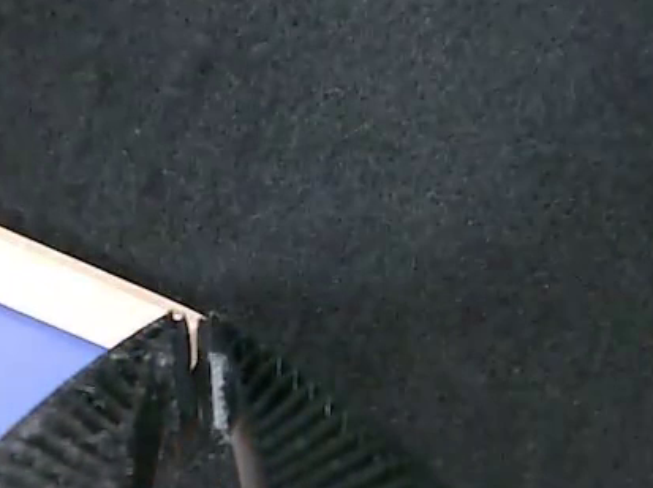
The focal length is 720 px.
(1) What's the camera's distance to the point at column 394, row 255?
Solution: 0.135 m
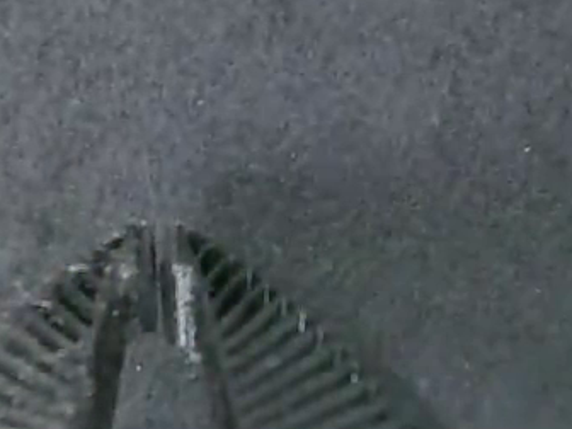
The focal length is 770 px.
(2) What's the camera's distance to the point at column 451, row 308?
Solution: 0.146 m
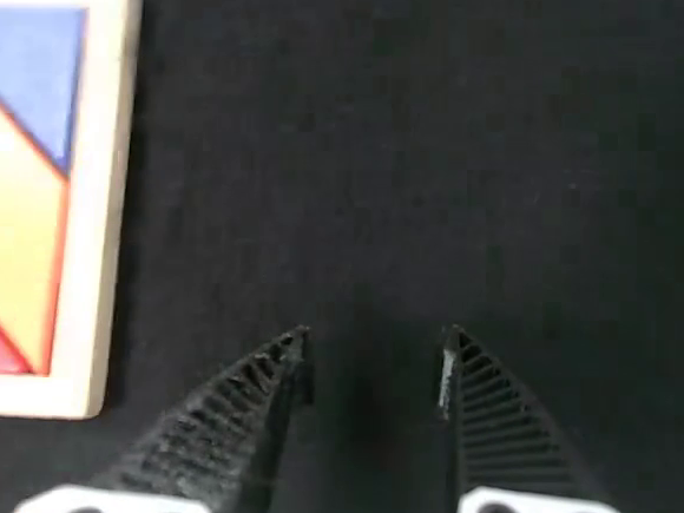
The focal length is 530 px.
(3) What's the camera's distance to the point at column 184, row 504?
Solution: 0.075 m
